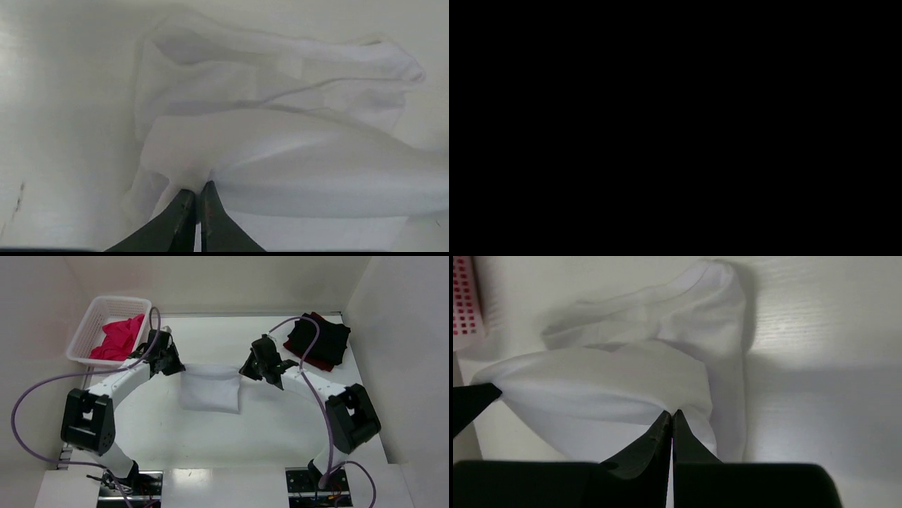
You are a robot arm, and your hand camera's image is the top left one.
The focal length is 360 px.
Prompt: Does the white cloth at 305,170 lie on the left-hand or right-hand side of the gripper?
Response: right

Prompt: Distance the end effector must still advance to draw level with the white cloth at 305,170 in centimeters? Just the number.
Response: 3.8

